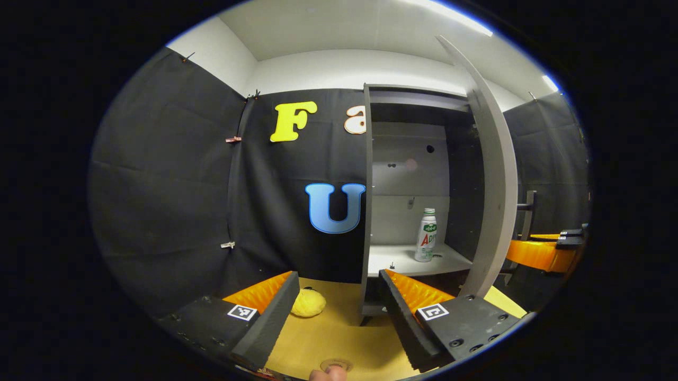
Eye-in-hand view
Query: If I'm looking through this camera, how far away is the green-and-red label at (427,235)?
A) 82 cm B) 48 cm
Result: B
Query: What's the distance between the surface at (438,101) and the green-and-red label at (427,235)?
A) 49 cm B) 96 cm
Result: A
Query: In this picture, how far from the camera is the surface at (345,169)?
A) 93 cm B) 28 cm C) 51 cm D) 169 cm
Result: A
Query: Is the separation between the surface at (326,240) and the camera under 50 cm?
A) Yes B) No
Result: B
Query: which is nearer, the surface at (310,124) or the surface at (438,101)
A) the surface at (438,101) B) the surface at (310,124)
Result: A
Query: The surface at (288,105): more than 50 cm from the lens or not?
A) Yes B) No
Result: A
